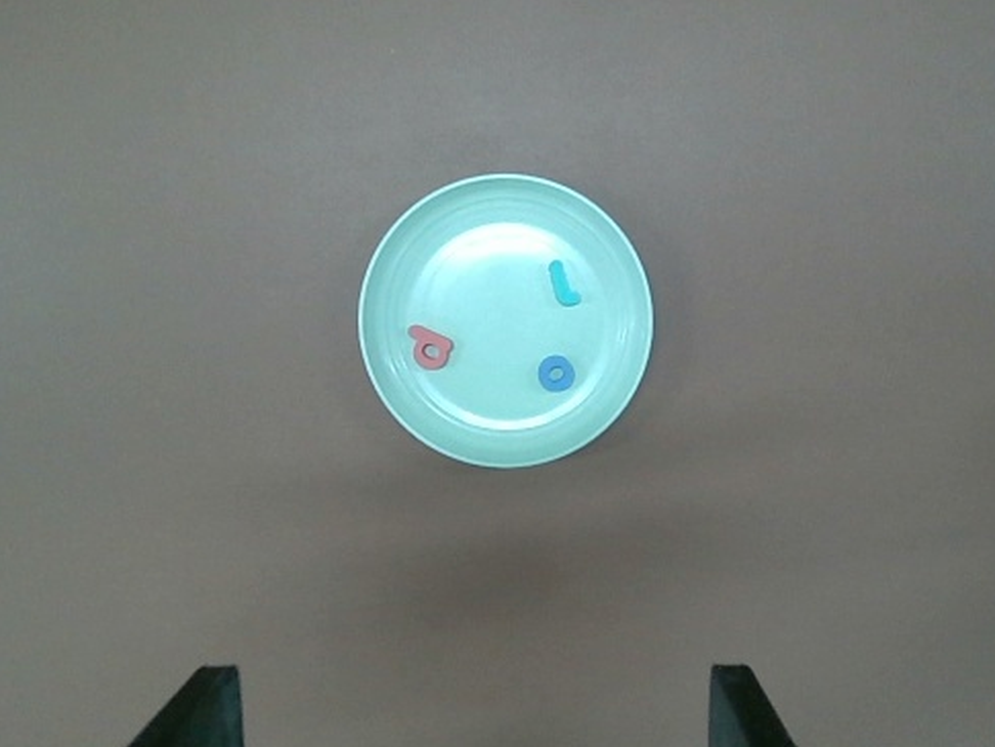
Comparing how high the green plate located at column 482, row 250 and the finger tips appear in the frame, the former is higher.
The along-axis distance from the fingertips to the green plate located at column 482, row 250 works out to 393 millimeters.
